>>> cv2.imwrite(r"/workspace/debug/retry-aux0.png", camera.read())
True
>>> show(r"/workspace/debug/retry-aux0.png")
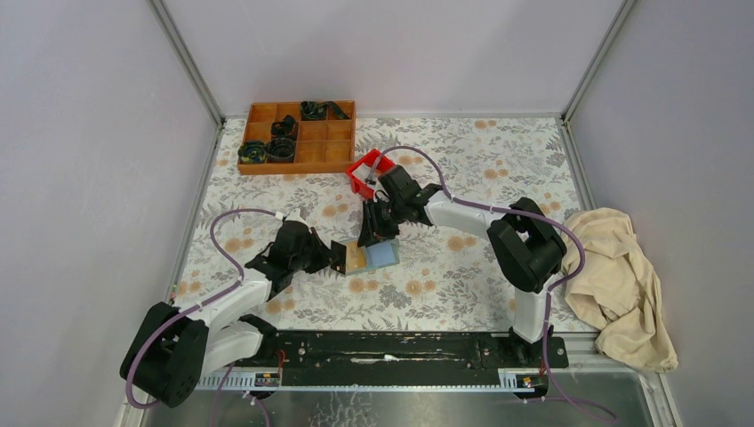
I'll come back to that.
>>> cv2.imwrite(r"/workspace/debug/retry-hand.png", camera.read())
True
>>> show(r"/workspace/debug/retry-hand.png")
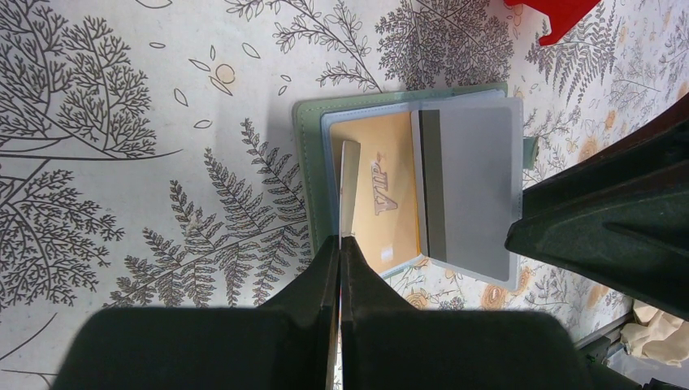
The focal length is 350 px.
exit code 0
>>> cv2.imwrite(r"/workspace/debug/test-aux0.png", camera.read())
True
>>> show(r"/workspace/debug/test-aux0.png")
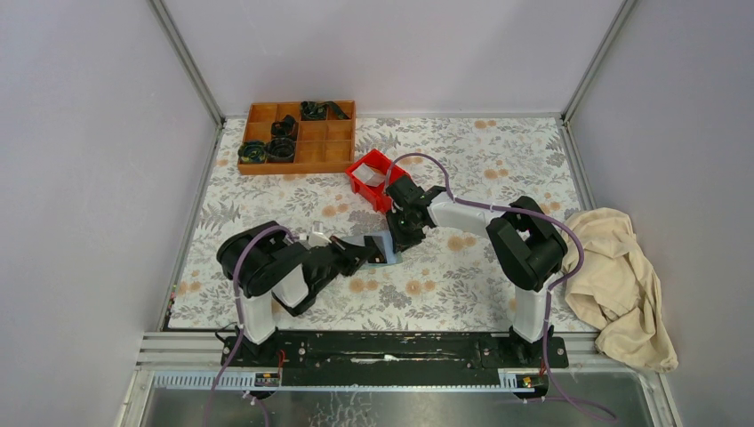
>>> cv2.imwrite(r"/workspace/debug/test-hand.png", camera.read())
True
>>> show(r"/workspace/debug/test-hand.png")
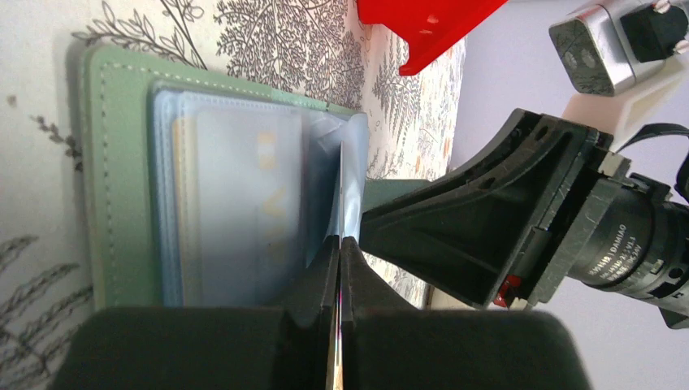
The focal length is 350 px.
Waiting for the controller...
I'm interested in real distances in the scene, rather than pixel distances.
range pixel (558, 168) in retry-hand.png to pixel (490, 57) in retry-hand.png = 151 mm.
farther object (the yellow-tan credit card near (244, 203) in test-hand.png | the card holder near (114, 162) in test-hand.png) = The yellow-tan credit card.
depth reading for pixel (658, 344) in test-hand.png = 615 mm.
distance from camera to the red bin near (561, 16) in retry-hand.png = 197 mm.
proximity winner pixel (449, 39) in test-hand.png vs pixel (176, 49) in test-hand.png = Pixel (176, 49) in test-hand.png.
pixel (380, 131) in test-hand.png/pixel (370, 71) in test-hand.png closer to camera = Pixel (370, 71) in test-hand.png.
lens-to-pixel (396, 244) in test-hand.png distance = 194 mm.
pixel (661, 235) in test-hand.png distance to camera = 166 mm.
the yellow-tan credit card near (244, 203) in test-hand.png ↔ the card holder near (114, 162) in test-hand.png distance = 44 mm.
